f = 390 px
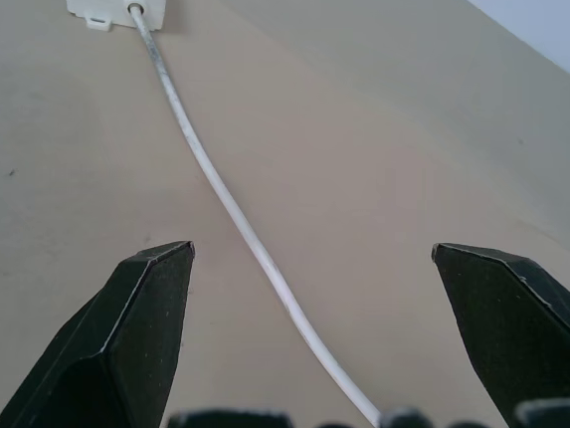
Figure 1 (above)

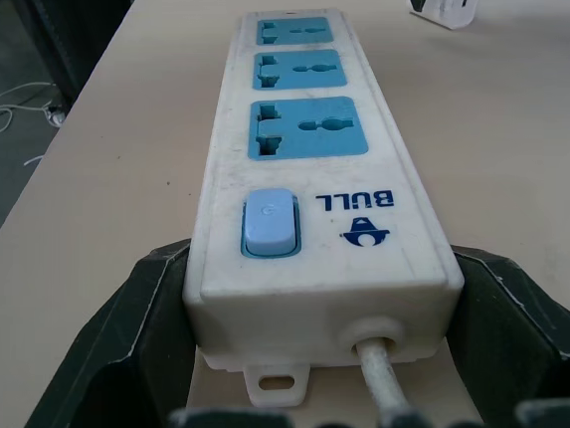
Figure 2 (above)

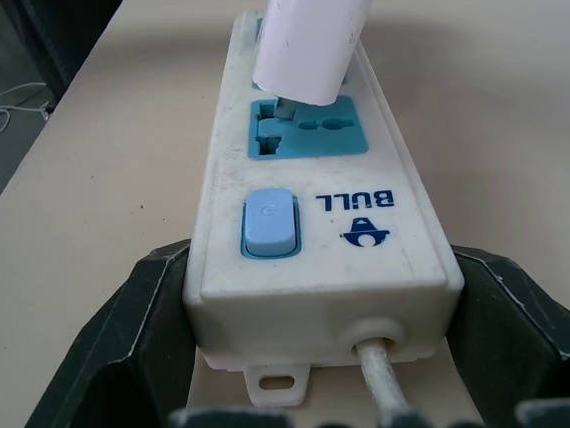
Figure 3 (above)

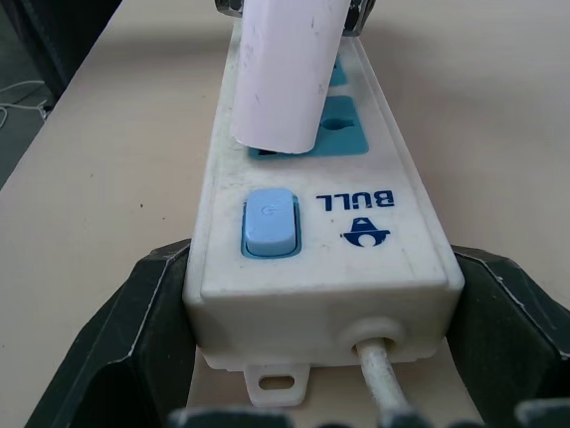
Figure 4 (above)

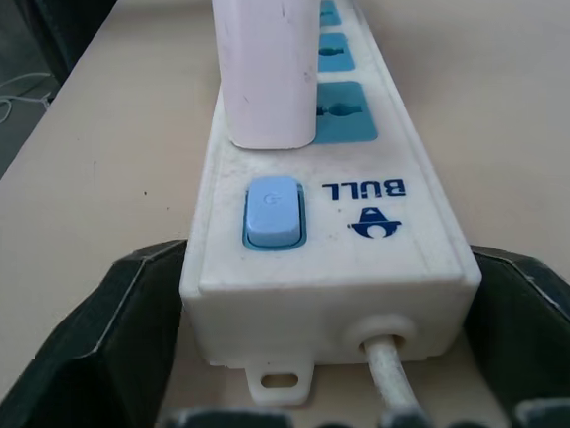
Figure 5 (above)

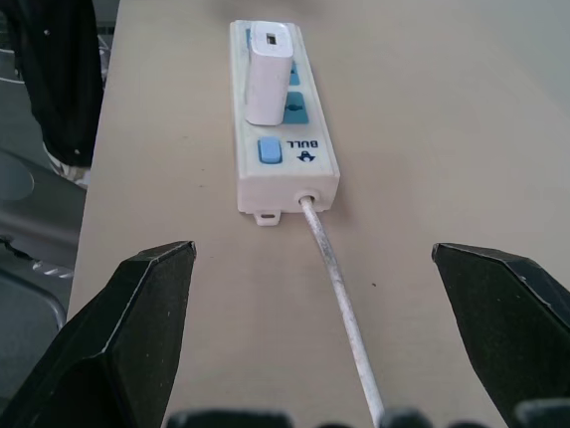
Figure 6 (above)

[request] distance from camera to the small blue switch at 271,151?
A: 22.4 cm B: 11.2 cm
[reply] A
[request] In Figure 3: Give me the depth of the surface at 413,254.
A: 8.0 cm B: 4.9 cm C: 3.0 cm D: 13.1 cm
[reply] A
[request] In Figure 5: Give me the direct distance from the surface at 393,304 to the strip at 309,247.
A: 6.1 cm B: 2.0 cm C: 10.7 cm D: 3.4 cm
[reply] B
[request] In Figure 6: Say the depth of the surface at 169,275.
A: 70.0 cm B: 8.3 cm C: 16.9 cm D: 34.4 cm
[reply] B
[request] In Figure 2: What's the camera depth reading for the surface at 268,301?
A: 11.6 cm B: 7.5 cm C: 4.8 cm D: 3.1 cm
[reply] B
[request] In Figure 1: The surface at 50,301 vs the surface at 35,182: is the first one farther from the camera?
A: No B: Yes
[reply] A
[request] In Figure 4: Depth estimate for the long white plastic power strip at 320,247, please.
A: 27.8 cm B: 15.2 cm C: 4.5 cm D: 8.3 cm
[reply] D
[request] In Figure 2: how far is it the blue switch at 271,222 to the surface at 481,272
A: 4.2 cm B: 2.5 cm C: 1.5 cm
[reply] A
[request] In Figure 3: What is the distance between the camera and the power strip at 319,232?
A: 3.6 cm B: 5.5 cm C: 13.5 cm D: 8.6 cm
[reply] D
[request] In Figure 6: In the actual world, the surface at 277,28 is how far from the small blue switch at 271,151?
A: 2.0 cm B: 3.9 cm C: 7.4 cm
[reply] C
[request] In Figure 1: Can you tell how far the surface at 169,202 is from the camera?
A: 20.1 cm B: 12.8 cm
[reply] A
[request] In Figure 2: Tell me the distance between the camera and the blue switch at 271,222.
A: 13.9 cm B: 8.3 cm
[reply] B
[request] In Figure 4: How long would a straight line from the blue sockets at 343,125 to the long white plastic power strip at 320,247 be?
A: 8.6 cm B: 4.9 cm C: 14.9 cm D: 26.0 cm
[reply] B
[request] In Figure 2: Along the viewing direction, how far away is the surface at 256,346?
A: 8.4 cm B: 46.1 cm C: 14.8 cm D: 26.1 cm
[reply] A
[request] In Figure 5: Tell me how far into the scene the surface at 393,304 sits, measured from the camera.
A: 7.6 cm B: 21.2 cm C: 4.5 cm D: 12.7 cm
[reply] A
